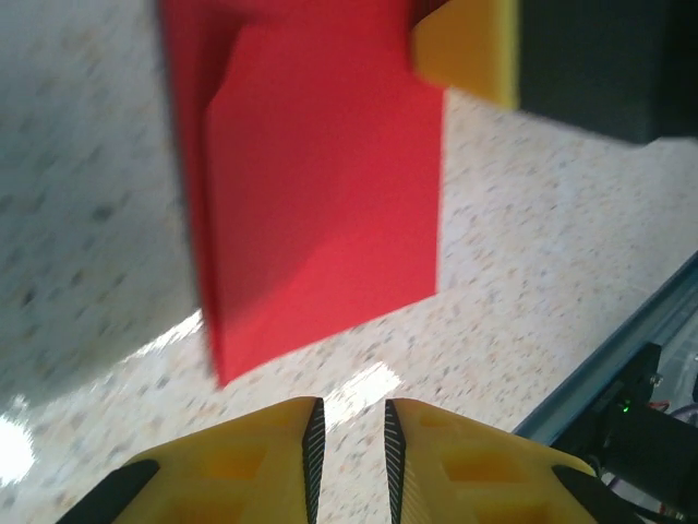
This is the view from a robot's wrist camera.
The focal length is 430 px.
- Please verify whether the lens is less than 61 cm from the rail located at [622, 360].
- yes
